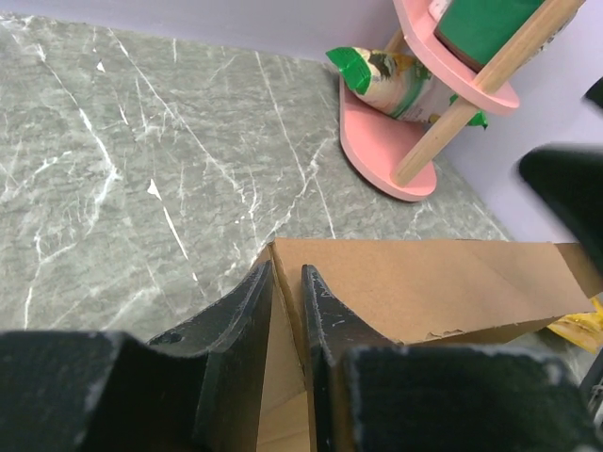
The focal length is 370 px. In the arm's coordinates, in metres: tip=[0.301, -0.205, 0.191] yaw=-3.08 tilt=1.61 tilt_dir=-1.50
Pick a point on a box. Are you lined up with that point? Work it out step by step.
Box: at (428, 291)
Going straight down, the gripper lands at: (283, 274)
Offset right in the picture: about 0.080 m
Offset up in the picture: about 0.015 m, after correcting for the viewing angle (in raw pixels, the point is below the landing spot)
Picture right, in the arm's axes = (cos(yaw), sin(yaw)) = (cos(-3.08), sin(-3.08)) = (-0.998, -0.062)
Picture up, in the arm's axes = (-sin(yaw), cos(yaw)) = (0.062, -0.998)
Move = offset right * picture right + offset up * picture up = 0.080 * (-0.998, -0.062) + 0.015 * (0.062, -0.998) = (-0.079, -0.020) m
Goal = tip + move = (0.301, -0.205) + (-0.079, -0.020) = (0.222, -0.225) m
Length of the move = sqrt((-0.079)^2 + (-0.020)^2) = 0.081 m
Lined up (within 0.02 m)? 0.081 >= 0.02, so no
